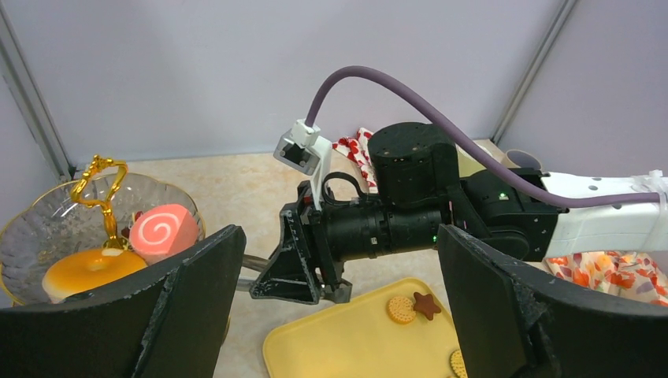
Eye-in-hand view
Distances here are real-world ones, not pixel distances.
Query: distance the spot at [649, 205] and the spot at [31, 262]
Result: 49.9 cm
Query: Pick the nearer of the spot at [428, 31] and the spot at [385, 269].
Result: the spot at [385, 269]
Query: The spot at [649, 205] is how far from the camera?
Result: 26.5 cm
